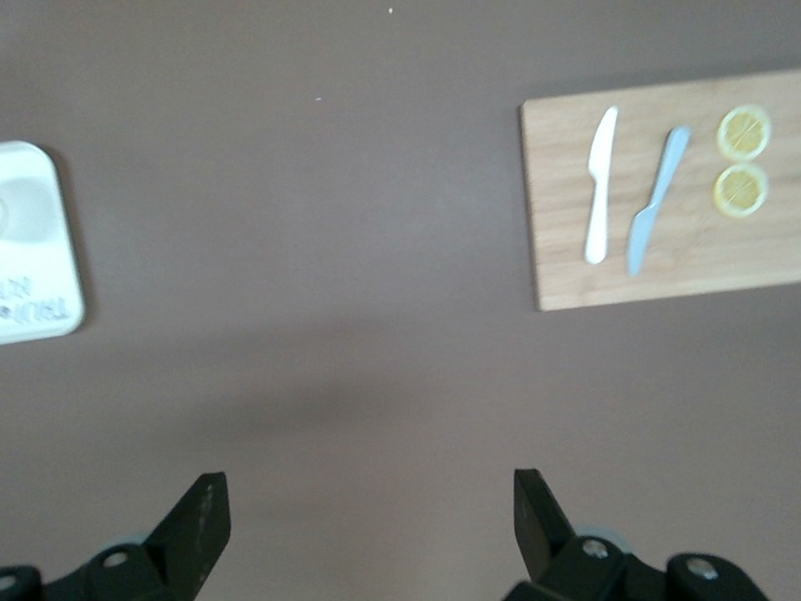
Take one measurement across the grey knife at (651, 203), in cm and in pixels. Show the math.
Physical span ≈ 17.3 cm
Edge pixels: (627, 270), (681, 126)
Apparent span = √((681 − 627)² + (270 − 126)²) = 154 px
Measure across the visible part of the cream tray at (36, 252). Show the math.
Physical span ≈ 21.9 cm
Edge pixels: (43, 149), (43, 338)
Apparent span = 338 − 149 = 189 px
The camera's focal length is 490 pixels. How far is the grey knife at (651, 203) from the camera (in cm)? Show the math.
Depth = focal length × physical span ÷ apparent span = 490 × 17.3 ÷ 154 = 55.0 cm
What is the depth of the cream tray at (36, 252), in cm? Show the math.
Depth = focal length × physical span ÷ apparent span = 490 × 21.9 ÷ 189 = 56.8 cm
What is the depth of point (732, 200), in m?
0.56
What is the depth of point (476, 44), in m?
0.55
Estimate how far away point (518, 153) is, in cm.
55.7
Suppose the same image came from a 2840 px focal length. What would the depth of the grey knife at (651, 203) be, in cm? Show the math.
Depth = focal length × physical span ÷ apparent span = 2840 × 17.3 ÷ 154 = 319.0 cm
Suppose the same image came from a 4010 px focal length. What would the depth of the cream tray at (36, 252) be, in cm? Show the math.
Depth = focal length × physical span ÷ apparent span = 4010 × 21.9 ÷ 189 = 464.7 cm
